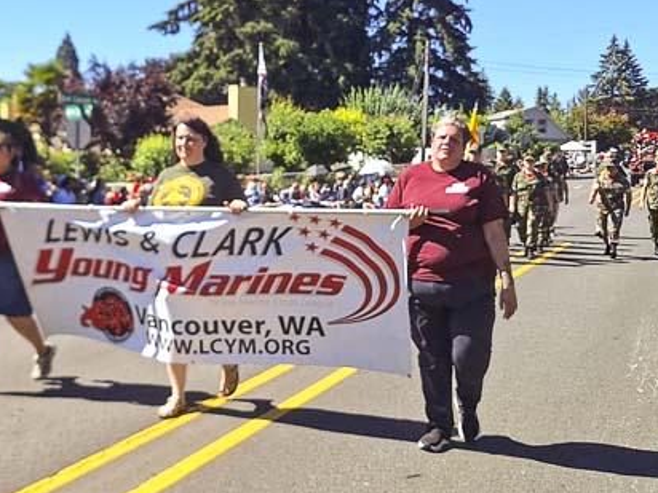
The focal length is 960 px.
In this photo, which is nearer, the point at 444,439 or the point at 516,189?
the point at 444,439

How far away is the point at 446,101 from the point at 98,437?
6801cm

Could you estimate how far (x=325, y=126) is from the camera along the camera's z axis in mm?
41636

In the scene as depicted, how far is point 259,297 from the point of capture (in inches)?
218

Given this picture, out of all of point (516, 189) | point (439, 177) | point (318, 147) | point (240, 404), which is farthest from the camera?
point (318, 147)

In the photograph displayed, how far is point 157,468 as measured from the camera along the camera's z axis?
15.9 feet

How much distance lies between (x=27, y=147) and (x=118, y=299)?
15.8 meters

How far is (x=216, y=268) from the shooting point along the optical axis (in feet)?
18.2

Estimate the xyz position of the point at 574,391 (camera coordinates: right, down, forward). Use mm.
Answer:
(1669, 999, 6779)

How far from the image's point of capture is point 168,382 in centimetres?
684

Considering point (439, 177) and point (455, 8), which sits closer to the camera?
point (439, 177)

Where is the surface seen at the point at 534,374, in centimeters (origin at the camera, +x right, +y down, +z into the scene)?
(151, 95, 732)

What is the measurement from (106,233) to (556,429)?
9.58ft

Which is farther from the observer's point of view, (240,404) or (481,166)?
(240,404)

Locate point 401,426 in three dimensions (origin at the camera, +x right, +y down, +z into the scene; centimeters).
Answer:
(43, 107, 576)

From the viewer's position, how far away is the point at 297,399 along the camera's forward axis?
6326 mm

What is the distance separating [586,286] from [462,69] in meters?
60.9

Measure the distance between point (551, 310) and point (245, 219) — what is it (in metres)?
5.86

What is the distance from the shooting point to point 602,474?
16.4 feet

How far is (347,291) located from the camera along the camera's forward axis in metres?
5.43

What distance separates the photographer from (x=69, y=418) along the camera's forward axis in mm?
5749

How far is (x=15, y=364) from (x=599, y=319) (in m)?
5.78

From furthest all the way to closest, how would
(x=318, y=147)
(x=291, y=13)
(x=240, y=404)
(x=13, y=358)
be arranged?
1. (x=291, y=13)
2. (x=318, y=147)
3. (x=13, y=358)
4. (x=240, y=404)
